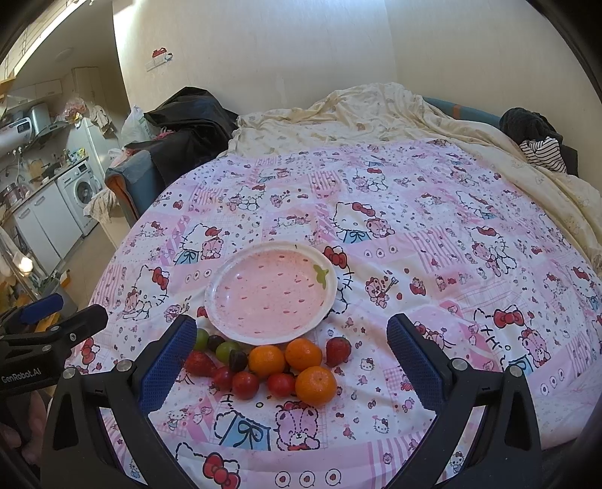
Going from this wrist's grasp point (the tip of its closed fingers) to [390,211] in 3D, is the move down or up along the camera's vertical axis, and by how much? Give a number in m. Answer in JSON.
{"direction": "up", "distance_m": 0.115}

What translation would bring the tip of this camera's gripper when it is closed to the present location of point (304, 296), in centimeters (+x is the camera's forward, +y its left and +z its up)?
(21.5, -1.8, -3.4)

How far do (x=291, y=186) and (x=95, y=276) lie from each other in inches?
67.70

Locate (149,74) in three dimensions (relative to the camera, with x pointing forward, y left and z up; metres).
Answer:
(1.077, 1.033, 1.276)

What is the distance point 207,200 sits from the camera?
583 mm

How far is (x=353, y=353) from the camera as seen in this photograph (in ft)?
0.843

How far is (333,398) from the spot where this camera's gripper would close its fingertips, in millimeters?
156

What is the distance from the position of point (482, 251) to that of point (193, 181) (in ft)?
2.403

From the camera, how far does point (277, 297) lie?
0.351 metres

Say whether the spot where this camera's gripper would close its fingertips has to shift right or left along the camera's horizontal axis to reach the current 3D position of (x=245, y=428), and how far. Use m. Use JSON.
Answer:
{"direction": "left", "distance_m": 0.048}

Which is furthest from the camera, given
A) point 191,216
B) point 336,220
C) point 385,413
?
point 191,216

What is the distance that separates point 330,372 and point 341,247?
0.687ft

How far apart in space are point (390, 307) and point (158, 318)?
1.144 feet

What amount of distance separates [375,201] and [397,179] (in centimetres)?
14.2

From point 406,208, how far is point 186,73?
1.654 m

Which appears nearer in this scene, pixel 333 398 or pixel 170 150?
pixel 333 398

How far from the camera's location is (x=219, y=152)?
44.20 inches

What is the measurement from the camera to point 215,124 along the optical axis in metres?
1.066

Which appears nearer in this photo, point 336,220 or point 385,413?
point 385,413

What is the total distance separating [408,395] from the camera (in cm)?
18.7

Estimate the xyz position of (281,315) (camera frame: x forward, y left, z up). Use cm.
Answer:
(32.5, 1.4, -9.4)

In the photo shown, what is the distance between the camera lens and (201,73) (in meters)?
1.163

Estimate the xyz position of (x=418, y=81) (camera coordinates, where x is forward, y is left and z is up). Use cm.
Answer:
(106.1, -84.2, 112.3)

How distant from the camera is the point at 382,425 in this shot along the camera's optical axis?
165 mm

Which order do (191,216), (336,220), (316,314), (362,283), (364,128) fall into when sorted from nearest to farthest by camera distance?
(316,314)
(362,283)
(336,220)
(191,216)
(364,128)

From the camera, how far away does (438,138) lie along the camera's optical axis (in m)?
0.784
